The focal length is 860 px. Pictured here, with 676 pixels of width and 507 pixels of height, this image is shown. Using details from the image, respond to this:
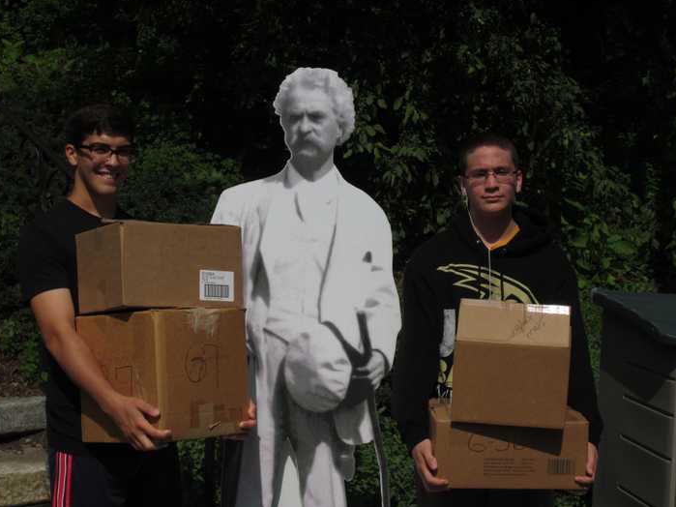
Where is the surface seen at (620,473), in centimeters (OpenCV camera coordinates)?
(119, 92, 363)

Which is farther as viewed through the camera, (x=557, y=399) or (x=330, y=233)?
(x=330, y=233)

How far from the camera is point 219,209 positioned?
3.33 meters

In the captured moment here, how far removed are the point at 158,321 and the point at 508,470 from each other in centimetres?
109

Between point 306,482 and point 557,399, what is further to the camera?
point 306,482

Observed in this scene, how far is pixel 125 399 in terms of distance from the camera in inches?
95.2

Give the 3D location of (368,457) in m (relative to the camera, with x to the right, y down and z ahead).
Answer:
(0.16, 1.08, 4.59)

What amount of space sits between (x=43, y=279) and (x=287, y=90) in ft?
4.28

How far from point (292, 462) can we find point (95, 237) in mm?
1239

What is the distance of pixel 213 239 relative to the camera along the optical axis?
2663mm

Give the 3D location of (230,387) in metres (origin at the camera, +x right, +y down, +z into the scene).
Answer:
(-0.33, 0.41, 2.61)

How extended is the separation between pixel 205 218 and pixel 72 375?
3296 mm

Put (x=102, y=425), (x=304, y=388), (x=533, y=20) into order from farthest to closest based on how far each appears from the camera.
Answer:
(x=533, y=20), (x=304, y=388), (x=102, y=425)

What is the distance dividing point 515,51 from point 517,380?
4.37 m

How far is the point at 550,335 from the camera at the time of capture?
249 centimetres

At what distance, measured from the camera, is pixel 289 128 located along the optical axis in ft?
11.0

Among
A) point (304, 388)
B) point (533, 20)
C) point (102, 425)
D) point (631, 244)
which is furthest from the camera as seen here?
point (631, 244)

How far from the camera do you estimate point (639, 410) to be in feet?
11.3

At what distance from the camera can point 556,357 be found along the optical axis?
246 cm

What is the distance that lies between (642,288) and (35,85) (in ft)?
18.3

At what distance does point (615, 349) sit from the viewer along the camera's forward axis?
12.1 ft

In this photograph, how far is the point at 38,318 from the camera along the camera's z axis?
248 centimetres

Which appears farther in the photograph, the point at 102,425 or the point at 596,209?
the point at 596,209
